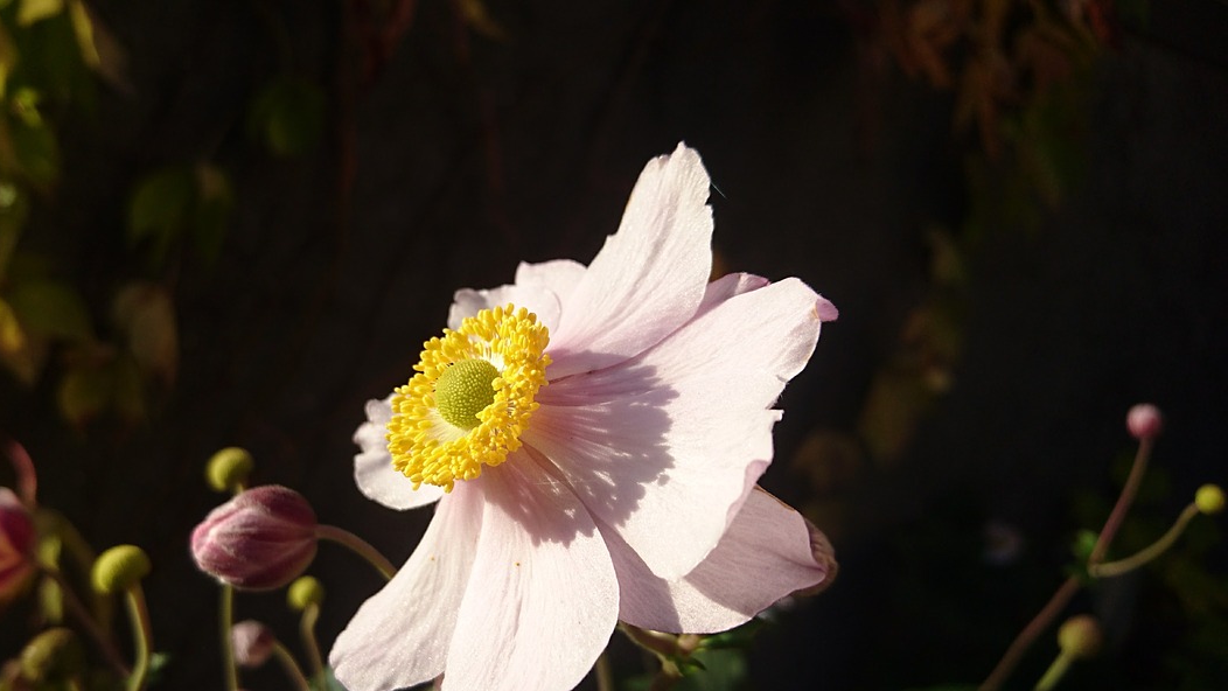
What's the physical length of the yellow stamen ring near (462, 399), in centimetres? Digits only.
2.2
